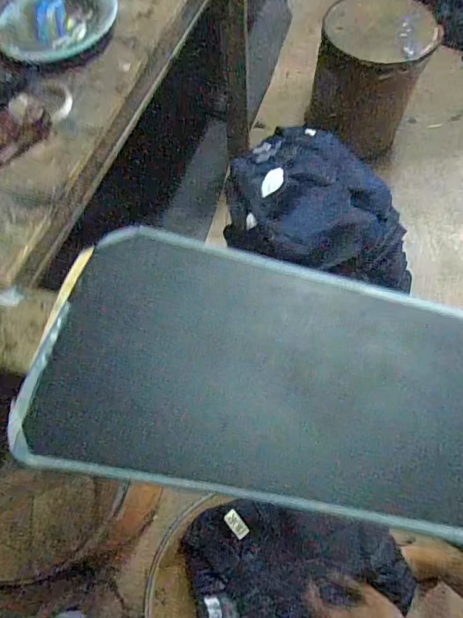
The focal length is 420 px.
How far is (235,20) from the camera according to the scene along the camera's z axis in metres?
1.133

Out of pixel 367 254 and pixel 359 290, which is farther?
pixel 367 254

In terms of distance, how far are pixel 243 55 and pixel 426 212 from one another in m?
0.803

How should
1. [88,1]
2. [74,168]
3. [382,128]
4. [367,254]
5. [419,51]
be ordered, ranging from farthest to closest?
[382,128]
[419,51]
[367,254]
[88,1]
[74,168]

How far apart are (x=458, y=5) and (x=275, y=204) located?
147.5 centimetres

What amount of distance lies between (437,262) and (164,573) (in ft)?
4.118

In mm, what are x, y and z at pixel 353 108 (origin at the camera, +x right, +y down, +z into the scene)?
(427, -696, 1508)

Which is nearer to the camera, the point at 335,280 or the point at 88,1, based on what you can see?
the point at 335,280

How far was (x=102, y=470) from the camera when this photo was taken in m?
0.348

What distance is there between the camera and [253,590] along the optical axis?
62.5 centimetres

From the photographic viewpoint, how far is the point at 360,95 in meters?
1.454

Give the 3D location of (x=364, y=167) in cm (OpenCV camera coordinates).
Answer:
(32.5, -34.3, 104.4)

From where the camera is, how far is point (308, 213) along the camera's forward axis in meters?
0.959

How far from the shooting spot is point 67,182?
22.27 inches

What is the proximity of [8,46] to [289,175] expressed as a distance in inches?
21.56

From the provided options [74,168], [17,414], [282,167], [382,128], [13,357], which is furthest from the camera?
[382,128]

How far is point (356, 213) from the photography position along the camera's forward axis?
0.985 meters

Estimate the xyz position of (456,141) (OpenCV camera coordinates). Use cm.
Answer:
(83.6, -62.0, 160.0)

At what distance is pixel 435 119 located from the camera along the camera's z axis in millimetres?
1698

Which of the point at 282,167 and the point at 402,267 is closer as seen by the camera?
the point at 282,167

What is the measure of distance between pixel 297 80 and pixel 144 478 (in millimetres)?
1887

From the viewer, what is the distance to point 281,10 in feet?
4.515

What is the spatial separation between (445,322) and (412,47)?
1.265 meters
